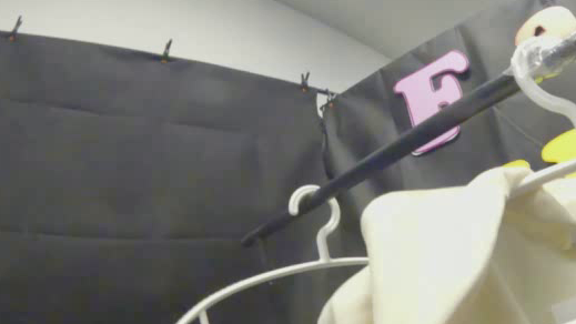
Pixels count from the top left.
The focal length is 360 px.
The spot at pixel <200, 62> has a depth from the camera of 135 centimetres.
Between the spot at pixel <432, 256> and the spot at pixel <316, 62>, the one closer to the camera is the spot at pixel <432, 256>.
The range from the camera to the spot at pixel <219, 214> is 101 centimetres.
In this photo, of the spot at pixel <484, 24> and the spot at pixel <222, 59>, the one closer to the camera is the spot at pixel <484, 24>.
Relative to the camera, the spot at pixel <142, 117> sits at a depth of 106 centimetres.
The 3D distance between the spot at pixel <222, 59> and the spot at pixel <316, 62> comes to 73 centimetres.
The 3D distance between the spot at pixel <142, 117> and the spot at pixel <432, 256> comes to 109 centimetres.
